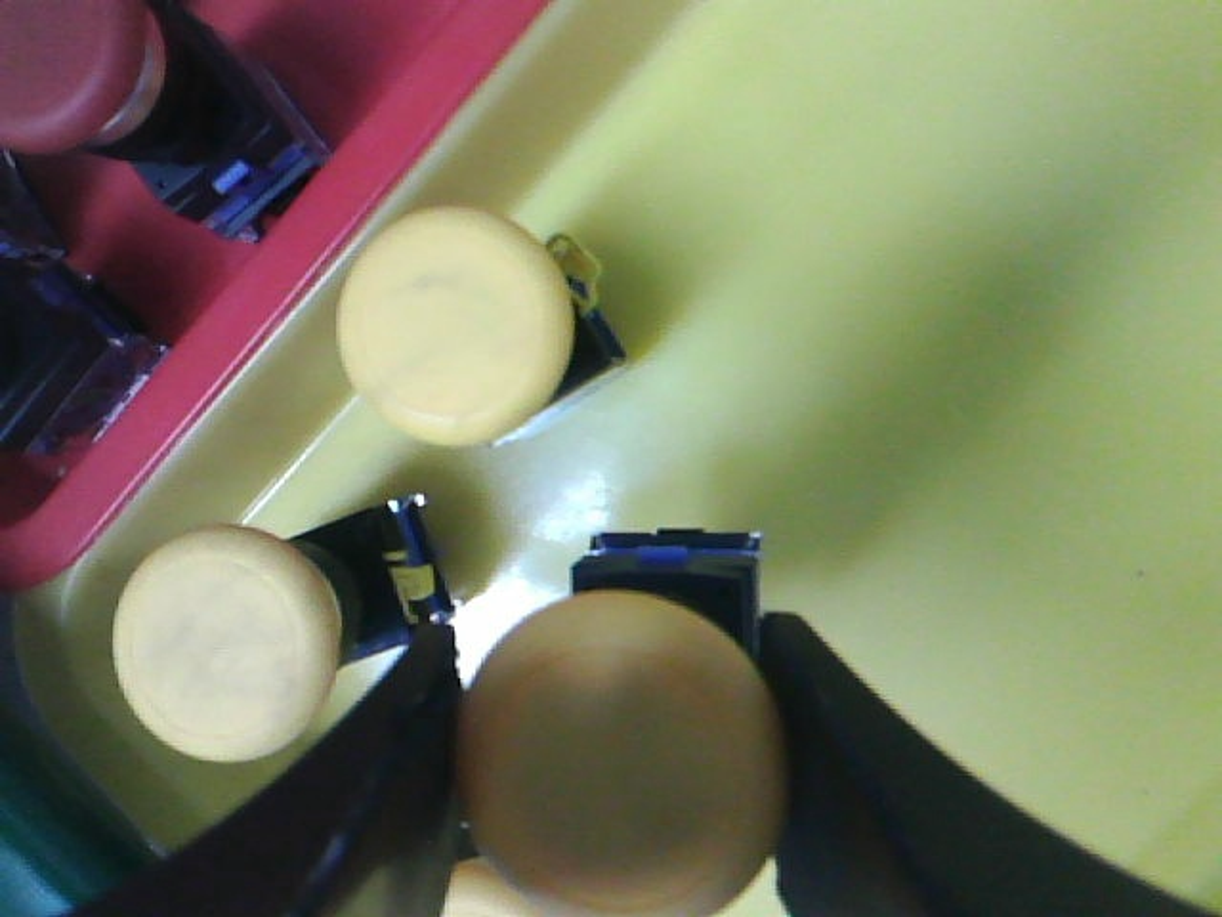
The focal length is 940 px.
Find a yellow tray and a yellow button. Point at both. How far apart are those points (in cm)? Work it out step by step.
Yellow tray: pixel (905, 239), depth: about 21.4 cm
Yellow button: pixel (455, 310), depth: about 15.1 cm
Gap in the image plane: about 9.5 cm
Depth gap = 21.4 - 15.1 = 6.3 cm
Distance = sqrt(gap in the image plane^2 + depth gap^2) = sqrt(9.5^2 + 6.3^2) = 11.4 cm
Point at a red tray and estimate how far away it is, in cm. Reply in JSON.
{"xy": [333, 46], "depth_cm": 22.9}
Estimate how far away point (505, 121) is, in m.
0.206
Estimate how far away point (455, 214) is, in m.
0.152
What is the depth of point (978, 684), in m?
0.213
